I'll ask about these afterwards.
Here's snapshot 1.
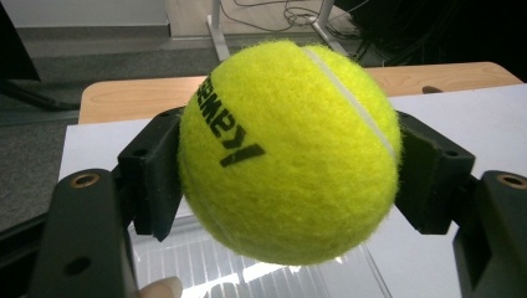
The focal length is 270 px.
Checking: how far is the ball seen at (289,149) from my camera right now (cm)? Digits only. 5.1
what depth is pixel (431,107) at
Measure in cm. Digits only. 41.0
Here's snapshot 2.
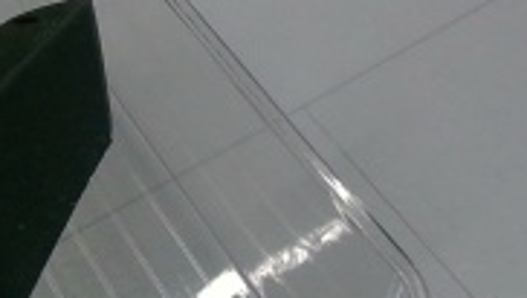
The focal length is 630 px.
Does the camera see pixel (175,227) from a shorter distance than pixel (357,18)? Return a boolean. true
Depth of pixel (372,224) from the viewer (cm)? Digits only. 17.6
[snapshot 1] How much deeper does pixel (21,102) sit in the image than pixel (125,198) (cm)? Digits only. 97.3
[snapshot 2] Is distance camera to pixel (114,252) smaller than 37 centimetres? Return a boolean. true
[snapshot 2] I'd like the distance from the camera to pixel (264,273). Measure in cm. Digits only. 16.6
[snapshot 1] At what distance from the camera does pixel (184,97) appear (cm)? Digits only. 36.7
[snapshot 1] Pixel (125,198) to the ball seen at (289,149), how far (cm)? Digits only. 5.1
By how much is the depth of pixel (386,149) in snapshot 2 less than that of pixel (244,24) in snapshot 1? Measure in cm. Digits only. 172.1
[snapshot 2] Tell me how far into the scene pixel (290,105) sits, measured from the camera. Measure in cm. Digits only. 19.5
